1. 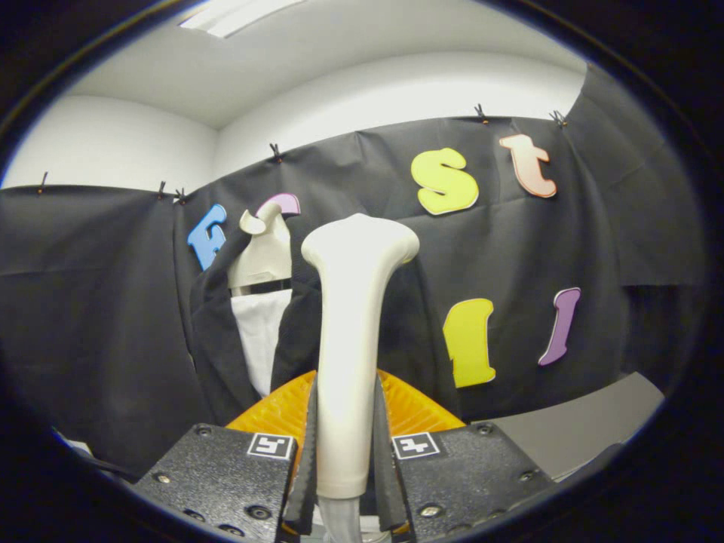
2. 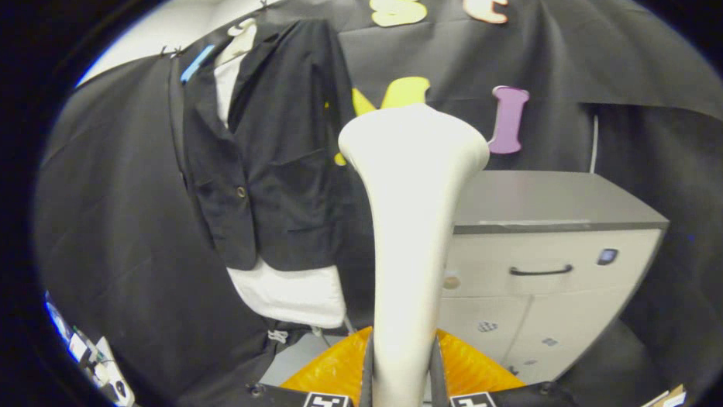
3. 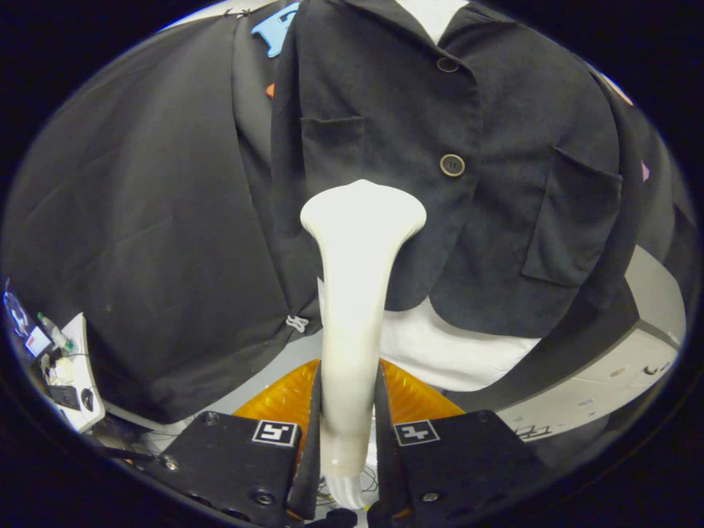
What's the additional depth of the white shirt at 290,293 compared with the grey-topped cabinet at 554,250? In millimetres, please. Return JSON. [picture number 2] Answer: {"result_mm": 211}
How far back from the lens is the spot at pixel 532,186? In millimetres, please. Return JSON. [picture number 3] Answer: {"result_mm": 146}
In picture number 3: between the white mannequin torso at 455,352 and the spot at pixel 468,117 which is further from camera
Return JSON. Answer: {"result": "white mannequin torso at 455,352"}
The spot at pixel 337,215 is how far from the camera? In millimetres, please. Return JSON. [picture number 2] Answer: {"result_mm": 447}
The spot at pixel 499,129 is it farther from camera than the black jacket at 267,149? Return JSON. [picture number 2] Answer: {"result": true}
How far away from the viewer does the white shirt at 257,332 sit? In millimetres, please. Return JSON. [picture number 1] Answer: {"result_mm": 297}
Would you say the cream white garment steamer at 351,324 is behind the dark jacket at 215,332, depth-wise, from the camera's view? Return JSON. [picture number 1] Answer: {"result": false}
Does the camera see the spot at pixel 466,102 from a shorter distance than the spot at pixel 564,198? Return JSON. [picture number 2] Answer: {"result": false}
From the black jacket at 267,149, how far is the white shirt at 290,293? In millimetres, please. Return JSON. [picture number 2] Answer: {"result_mm": 331}
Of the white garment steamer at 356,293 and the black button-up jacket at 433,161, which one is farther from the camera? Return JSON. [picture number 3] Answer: {"result": "black button-up jacket"}
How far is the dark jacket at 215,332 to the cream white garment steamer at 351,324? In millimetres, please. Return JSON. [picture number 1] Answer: {"result_mm": 278}
